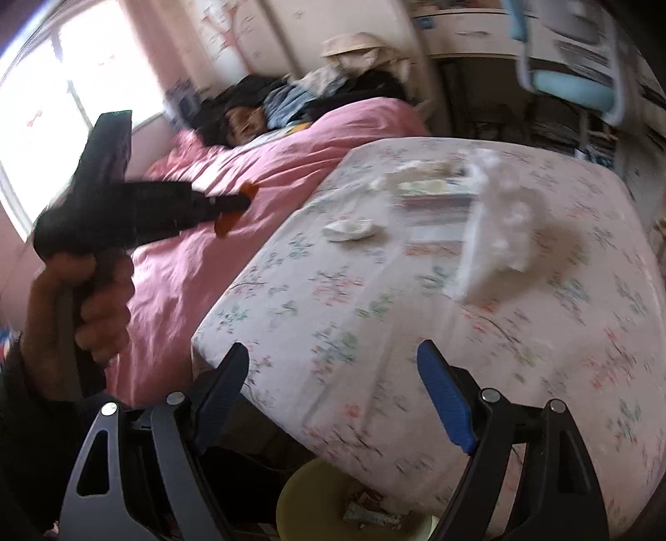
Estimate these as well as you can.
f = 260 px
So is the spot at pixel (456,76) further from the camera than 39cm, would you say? Yes.
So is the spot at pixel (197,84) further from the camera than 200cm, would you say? No.
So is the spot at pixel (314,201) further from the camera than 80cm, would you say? No.
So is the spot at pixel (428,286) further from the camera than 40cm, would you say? No.
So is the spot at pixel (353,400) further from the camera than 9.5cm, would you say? Yes.
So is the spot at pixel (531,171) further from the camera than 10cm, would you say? Yes.
